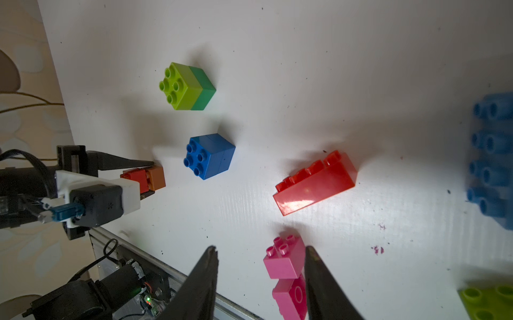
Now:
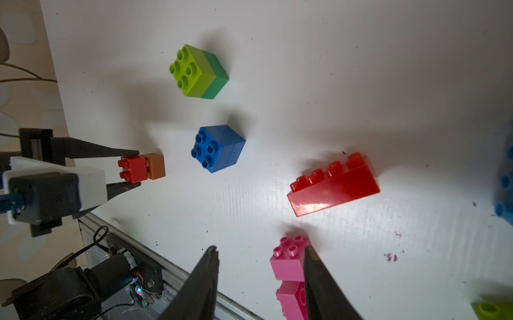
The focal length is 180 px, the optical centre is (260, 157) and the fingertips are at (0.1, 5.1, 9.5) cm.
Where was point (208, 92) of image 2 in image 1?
[197, 104]
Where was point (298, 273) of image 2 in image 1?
[289, 271]
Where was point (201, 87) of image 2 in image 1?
[189, 100]
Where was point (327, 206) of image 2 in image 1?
[310, 202]
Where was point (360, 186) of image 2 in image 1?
[338, 181]
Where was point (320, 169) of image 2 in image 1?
[303, 169]
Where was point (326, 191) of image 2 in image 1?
[307, 188]
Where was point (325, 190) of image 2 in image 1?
[306, 188]
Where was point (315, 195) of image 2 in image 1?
[298, 193]
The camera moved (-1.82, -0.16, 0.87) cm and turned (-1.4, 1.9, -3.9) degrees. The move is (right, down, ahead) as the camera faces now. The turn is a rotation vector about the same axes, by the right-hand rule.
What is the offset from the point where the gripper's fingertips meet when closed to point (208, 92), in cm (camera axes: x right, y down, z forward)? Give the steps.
Match in image 1: (197, 104)
Lens distortion: small
Without the rotation = (197, 104) rotated by (1.4, -1.9, 3.9) degrees = (194, 94)
Parallax in x = 194 - 208 = -14 px
Pixels from centre = 194 - 260 = -66 px
Depth = (focal length * move right - pixels from centre * move ahead) / parallax = (180 * (-1.82) - (-66) * 0.87) / (-14) = (-327.6 - (-57.42)) / (-14) = -270.18 / (-14) = 19.3 cm
Right of the camera: about -5.7 cm
Down from the camera: about -6.5 cm
Offset = (right, down, depth) - fingertips = (-5.7, -6.5, 19.3) - (0.1, 5.1, 9.5) = (-5.8, -11.6, 9.8) cm
If I closed now, would that point be between the fingertips? no
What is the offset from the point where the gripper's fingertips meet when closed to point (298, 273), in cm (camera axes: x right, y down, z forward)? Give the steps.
Match in image 1: (289, 271)
Lens distortion: small
Without the rotation = (289, 271) rotated by (1.4, -1.9, 3.9) degrees = (275, 266)
Parallax in x = 275 - 298 = -23 px
Pixels from centre = 275 - 260 = 15 px
Depth = (focal length * move right - pixels from centre * move ahead) / parallax = (180 * (-1.82) - 15 * 0.87) / (-23) = (-327.6 - 13.05) / (-23) = -340.65 / (-23) = 14.8 cm
Right of the camera: about 3.1 cm
Down from the camera: about 9.0 cm
Offset = (right, down, depth) - fingertips = (3.1, 9.0, 14.8) - (0.1, 5.1, 9.5) = (3.0, 3.9, 5.3) cm
If I closed now, would that point be between the fingertips? no
